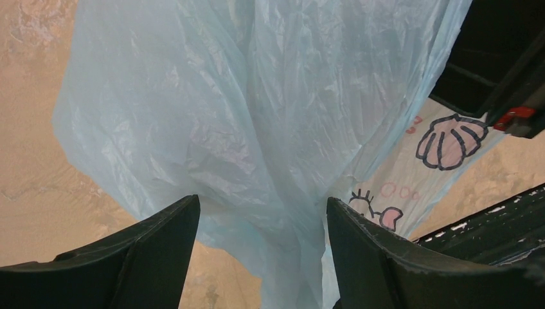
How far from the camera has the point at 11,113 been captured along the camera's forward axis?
0.27 m

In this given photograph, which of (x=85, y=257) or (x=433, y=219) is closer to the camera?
(x=85, y=257)

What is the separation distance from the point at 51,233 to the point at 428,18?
37.8 centimetres

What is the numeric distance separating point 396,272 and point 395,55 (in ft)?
0.40

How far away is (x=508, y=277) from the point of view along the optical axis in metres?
0.04

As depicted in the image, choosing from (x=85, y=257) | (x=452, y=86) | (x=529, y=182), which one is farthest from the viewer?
(x=529, y=182)

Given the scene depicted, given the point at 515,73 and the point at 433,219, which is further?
the point at 433,219

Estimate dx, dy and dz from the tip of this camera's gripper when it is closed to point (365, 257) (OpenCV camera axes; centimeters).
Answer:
(3.6, 0.8, -6.0)

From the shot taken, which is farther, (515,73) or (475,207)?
(475,207)

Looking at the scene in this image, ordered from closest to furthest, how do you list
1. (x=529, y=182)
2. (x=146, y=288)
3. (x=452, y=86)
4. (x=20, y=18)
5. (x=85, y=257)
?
(x=85, y=257)
(x=146, y=288)
(x=452, y=86)
(x=20, y=18)
(x=529, y=182)

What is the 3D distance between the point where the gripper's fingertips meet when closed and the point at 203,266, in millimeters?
197

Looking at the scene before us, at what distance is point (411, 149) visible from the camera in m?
0.29

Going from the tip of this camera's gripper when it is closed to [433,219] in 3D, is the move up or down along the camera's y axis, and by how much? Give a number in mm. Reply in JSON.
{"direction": "down", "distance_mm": 45}

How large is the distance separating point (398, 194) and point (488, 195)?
104 millimetres

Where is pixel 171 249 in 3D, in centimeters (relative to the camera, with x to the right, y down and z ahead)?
(-4.2, 3.6, 10.8)

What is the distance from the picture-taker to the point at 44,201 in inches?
11.14

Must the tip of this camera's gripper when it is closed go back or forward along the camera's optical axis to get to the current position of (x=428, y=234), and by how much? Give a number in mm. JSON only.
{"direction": "forward", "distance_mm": 160}

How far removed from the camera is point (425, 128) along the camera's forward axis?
0.29 metres

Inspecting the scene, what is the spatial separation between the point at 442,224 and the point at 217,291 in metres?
0.26

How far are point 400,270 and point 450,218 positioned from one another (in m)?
0.30

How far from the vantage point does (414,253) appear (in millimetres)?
77

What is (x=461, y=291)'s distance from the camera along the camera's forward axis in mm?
47

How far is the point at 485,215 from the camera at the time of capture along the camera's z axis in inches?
11.98

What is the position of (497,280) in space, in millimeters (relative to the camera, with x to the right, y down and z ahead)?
(33, 18, 41)

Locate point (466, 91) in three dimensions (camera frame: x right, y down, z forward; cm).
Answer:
(9.1, -3.1, 13.1)

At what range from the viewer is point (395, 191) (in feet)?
0.98
